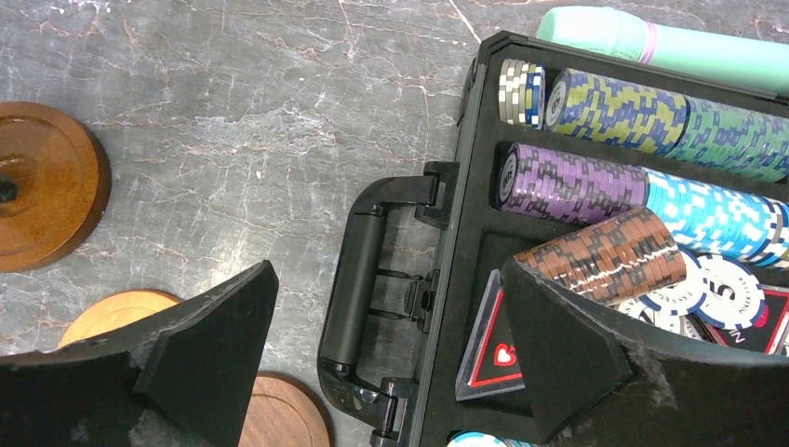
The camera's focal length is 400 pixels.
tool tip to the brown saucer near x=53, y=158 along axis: 11 cm
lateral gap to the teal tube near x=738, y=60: 24 cm to the right
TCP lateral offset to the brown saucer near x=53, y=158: 21 cm to the left
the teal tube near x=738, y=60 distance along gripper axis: 18 cm
